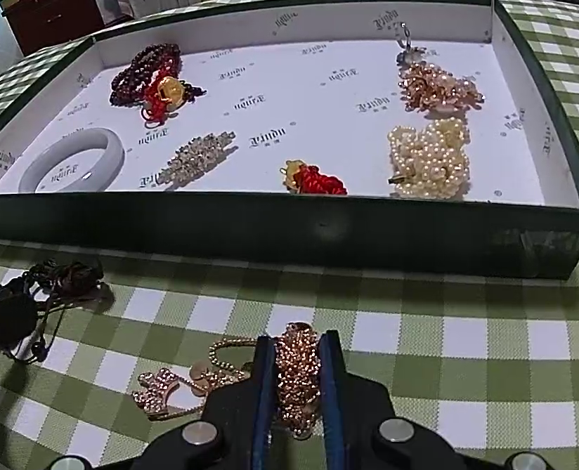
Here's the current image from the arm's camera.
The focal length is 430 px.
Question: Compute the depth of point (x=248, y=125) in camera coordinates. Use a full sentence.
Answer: From the look of it, point (x=248, y=125) is 0.227 metres from the camera.

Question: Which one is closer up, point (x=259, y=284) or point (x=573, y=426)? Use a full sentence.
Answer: Between point (x=259, y=284) and point (x=573, y=426), the lens is nearest to point (x=573, y=426).

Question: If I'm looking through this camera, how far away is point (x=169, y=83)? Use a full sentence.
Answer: From the lens, point (x=169, y=83) is about 0.253 metres away.

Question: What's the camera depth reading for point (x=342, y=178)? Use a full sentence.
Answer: Point (x=342, y=178) lies at roughly 0.185 metres from the camera.

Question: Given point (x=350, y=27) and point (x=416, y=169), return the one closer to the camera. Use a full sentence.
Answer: Comparing point (x=350, y=27) with point (x=416, y=169), the nearer to the camera is point (x=416, y=169).

